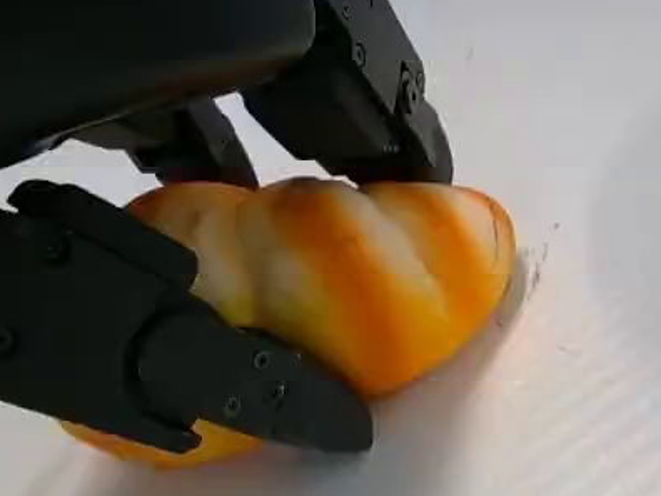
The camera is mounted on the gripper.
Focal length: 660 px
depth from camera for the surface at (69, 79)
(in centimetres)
6.2 centimetres from the camera.
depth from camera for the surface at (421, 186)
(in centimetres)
13.7 centimetres from the camera.
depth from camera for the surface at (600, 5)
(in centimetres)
25.9 centimetres from the camera.
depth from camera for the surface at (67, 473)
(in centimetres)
15.5 centimetres from the camera.
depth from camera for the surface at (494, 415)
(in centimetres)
12.3 centimetres from the camera.
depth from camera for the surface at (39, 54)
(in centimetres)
6.0 centimetres from the camera.
